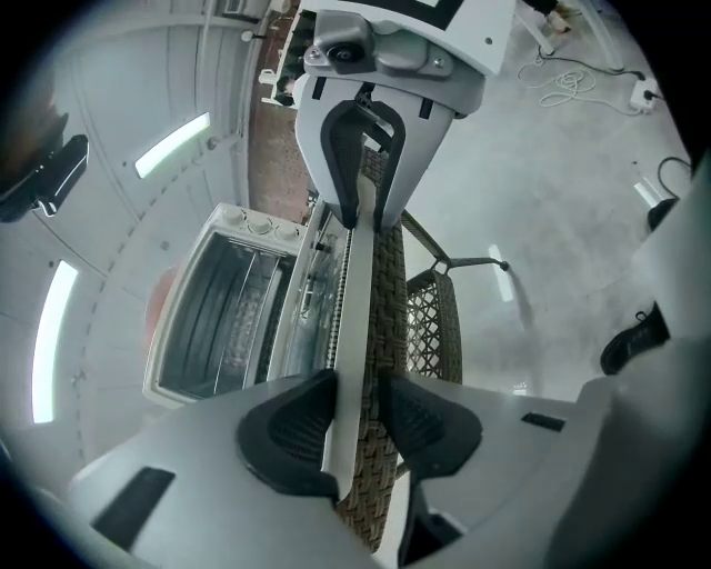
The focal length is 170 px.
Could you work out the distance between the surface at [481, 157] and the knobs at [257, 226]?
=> 119.5 cm.
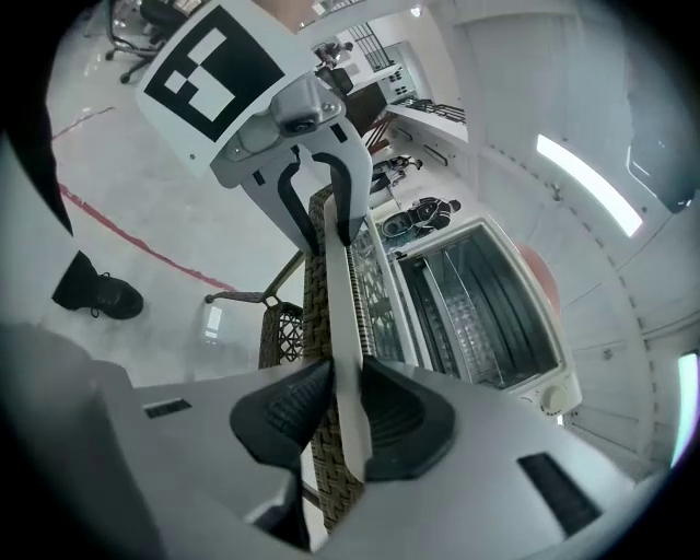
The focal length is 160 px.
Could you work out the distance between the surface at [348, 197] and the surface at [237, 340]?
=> 76.9 cm.
